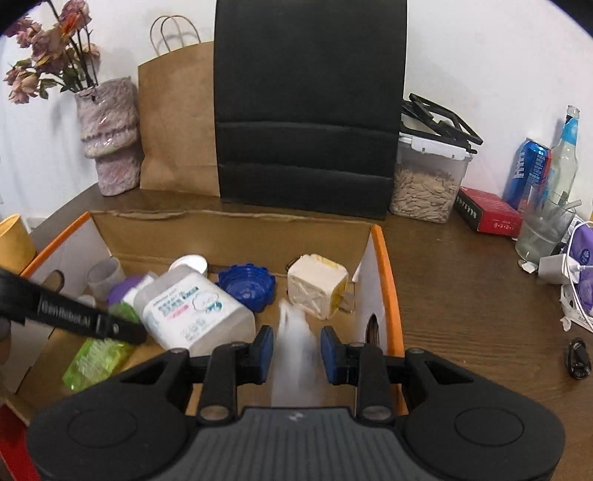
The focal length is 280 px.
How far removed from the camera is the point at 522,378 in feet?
0.573

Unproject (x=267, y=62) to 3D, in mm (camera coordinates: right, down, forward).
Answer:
(-38, -262, 280)

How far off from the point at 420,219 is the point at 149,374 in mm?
399

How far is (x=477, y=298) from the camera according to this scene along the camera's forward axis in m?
0.257

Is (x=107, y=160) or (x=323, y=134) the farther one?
(x=107, y=160)

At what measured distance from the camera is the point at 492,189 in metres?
0.407

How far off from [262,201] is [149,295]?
0.251m

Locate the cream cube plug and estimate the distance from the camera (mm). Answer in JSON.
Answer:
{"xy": [317, 286], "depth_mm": 214}

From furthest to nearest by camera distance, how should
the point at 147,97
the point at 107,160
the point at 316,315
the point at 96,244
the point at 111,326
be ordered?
the point at 107,160, the point at 147,97, the point at 96,244, the point at 316,315, the point at 111,326

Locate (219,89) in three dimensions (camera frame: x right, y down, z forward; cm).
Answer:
(-10.9, -24.8, 31.5)

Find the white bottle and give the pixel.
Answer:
(294, 355)

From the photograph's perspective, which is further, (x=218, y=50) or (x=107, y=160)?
(x=107, y=160)

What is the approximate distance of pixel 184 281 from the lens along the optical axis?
8.16 inches

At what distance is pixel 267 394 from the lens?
0.539ft

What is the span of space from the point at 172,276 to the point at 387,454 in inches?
8.26

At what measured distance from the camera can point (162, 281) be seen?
0.207 m

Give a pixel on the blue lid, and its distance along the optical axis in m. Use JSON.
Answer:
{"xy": [246, 286], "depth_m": 0.239}

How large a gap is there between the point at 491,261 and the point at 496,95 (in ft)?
0.934

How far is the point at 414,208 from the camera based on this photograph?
0.372 meters

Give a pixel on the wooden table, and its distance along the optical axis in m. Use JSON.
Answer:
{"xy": [463, 296], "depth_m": 0.259}

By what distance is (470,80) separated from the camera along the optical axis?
11.81 inches
